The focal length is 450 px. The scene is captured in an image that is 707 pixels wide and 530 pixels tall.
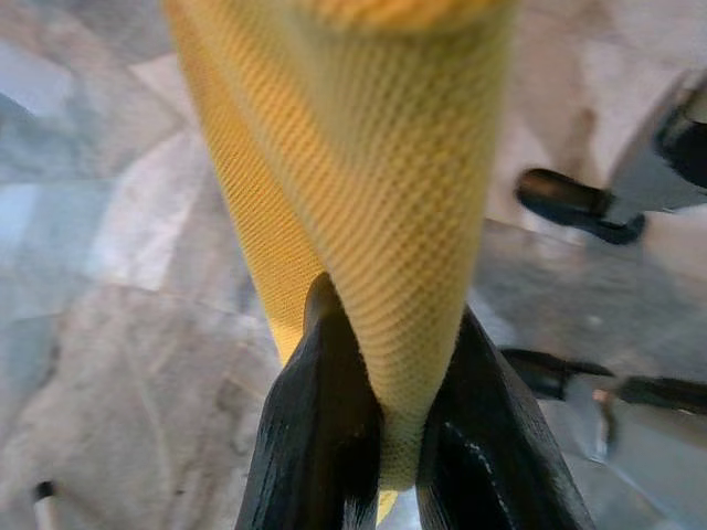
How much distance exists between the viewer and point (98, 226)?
77.5cm

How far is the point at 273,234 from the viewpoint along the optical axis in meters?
0.116

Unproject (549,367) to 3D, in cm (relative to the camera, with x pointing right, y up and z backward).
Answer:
(27.0, -14.4, -62.2)

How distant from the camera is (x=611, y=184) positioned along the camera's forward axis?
0.503 metres

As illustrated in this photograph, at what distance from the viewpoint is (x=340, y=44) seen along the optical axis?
63 millimetres

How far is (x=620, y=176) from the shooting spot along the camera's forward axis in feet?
1.497

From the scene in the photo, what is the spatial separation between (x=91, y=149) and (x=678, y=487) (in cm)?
91.4

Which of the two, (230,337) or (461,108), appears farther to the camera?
(230,337)

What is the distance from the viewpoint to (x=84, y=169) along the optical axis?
787 mm

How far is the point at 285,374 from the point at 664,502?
0.342 meters

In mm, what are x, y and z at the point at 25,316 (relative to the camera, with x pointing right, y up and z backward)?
(-592, -93, -791)

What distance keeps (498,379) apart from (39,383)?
3.125ft

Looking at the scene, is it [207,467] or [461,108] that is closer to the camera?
[461,108]

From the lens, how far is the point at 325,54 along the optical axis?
2.55 inches

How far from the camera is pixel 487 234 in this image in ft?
2.225

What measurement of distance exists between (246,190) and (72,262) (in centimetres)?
81.5

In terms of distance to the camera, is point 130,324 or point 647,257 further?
point 130,324

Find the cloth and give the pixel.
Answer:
(376, 222)
